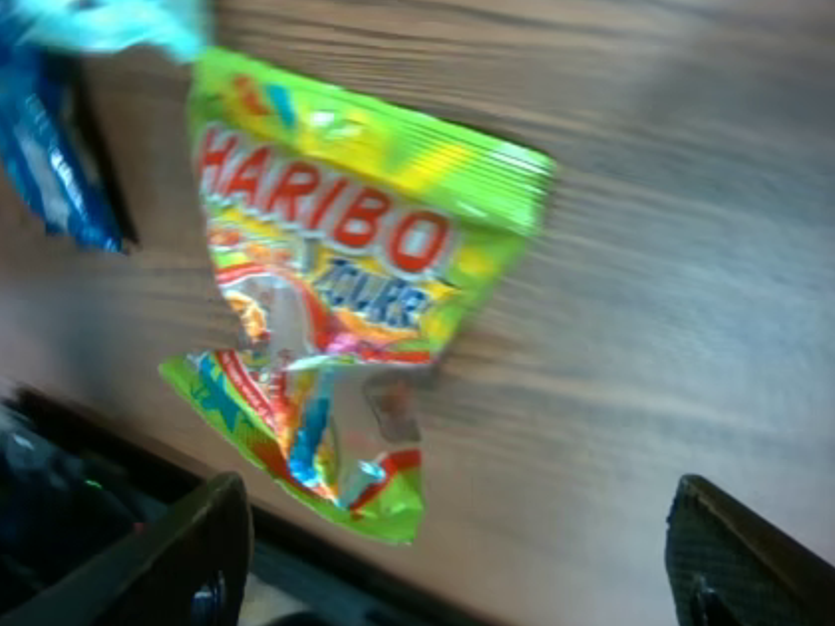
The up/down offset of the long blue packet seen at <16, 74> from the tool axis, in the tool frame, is 37mm up.
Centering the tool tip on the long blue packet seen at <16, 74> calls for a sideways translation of 177mm left.
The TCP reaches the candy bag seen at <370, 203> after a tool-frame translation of 29mm left, 3mm up and 132mm forward.
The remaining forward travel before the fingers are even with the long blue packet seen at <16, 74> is 193mm.
